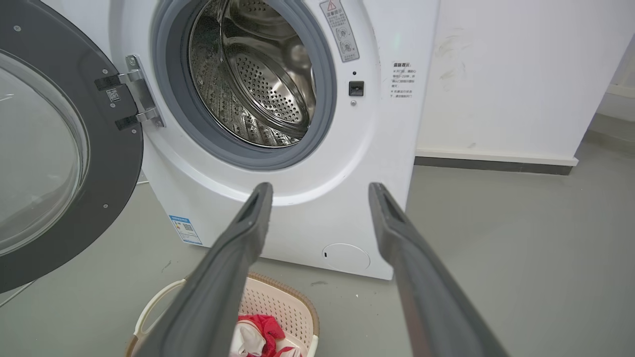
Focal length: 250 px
**Question:** Please estimate how far the machine seen at (348, 163) lies from the hinged door seen at (114, 163). Answer in centimeters. Round it.
**Answer:** 43

**Question:** What's the depth to the spot at (312, 336)? Answer in centimeters. Round it.
**Answer:** 41

**Question:** Distance of the machine seen at (348, 163) from the lens? Answer in centimeters. Round it.
**Answer:** 45

**Question:** How far do you reckon the spot at (468, 27) is from the spot at (265, 73)? Answer in centimeters. Round it.
**Answer:** 65

**Question:** Check: the hinged door seen at (114, 163) nearer than 30cm to camera? (Y/N)
**Answer:** N.

**Question:** In terms of distance to the camera, which is greater: the spot at (468, 27) or the spot at (94, 65)?
**Answer:** spot at (468, 27)

**Question:** How far from the camera would you say the spot at (504, 136) is? Answer in centimeters. Round it.
**Answer:** 89

